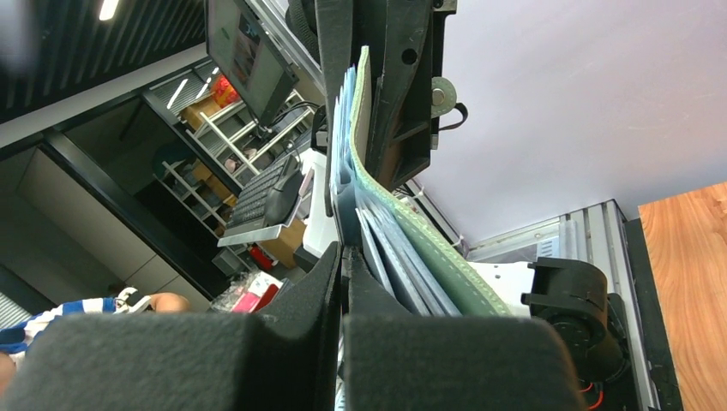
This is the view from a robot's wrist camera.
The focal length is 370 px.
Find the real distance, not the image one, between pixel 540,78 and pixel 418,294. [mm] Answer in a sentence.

The actual distance between pixel 540,78 and pixel 418,294 is close to 552 millimeters.

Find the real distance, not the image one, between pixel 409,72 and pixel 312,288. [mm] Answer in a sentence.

The actual distance between pixel 409,72 and pixel 312,288 is close to 122 millimeters.

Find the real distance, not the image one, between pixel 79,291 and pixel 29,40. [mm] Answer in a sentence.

The actual distance between pixel 79,291 and pixel 29,40 is close to 2263 millimeters.

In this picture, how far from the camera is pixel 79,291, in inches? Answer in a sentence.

In this image, the depth of pixel 79,291 is roughly 140.6 inches.

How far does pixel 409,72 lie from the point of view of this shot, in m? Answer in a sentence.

From the viewpoint of this photo, pixel 409,72 is 0.175 meters away.

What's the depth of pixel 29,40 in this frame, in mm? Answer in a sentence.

From the lens, pixel 29,40 is about 2709 millimeters away.

